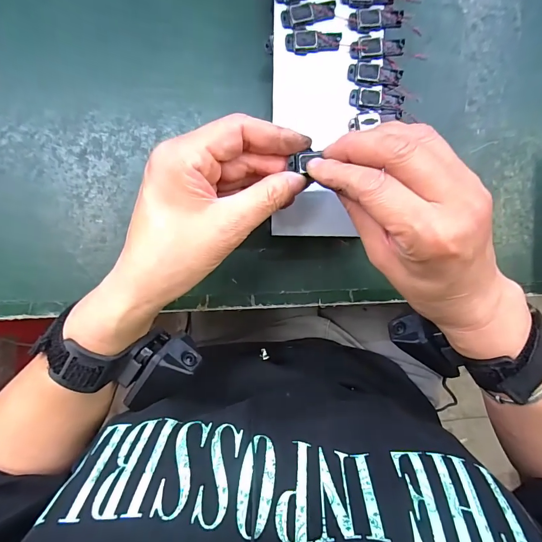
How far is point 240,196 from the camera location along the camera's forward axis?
0.679ft

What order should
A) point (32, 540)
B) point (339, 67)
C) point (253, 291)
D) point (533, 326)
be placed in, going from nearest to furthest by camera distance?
1. point (32, 540)
2. point (533, 326)
3. point (339, 67)
4. point (253, 291)

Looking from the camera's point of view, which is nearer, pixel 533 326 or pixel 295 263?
pixel 533 326

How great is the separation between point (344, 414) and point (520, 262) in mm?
211

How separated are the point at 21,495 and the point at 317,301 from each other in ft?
0.805

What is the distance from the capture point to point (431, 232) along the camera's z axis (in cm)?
17.3

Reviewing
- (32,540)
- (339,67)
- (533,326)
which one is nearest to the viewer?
(32,540)

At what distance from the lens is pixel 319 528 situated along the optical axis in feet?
0.592

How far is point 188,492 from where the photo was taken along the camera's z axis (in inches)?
7.28

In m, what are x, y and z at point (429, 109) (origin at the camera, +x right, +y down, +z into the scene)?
(0.144, -0.147, 0.329)

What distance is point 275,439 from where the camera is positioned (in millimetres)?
226

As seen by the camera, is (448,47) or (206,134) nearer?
(206,134)

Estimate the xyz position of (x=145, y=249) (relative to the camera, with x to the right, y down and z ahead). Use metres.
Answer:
(-0.068, -0.012, 0.195)

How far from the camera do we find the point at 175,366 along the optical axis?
239 mm

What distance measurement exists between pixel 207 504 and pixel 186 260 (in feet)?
0.410

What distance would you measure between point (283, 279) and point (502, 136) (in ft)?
0.758

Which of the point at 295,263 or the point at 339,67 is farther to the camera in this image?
the point at 295,263

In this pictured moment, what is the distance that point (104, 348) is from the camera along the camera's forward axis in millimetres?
219

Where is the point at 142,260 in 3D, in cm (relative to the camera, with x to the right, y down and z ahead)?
(-6.9, -0.5, 19.5)

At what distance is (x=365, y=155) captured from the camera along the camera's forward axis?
0.191 m

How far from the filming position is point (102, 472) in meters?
0.206

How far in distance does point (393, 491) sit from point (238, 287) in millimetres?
179

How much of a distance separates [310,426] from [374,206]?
0.153 m
